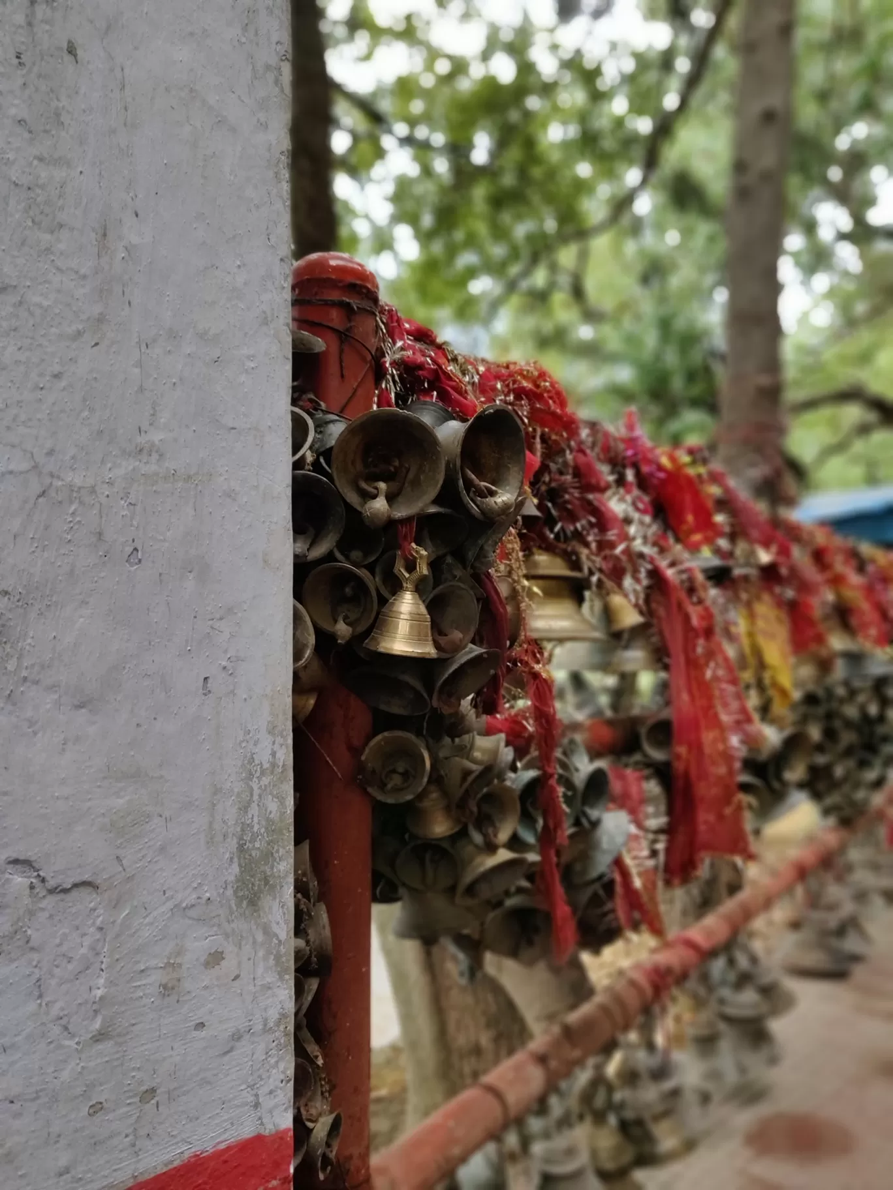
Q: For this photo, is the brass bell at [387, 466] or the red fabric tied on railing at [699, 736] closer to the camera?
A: The brass bell sits closer.
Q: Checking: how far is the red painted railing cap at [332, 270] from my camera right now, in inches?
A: It's roughly 41.7 in from the lens.
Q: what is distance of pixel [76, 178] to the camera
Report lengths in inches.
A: About 32.8 in from the camera.
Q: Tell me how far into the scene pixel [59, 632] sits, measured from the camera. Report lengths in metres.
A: I'd say 0.819 m.
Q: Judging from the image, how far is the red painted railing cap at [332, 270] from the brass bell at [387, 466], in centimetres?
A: Just about 18.0 cm.
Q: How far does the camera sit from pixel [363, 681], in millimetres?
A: About 1024 mm from the camera.
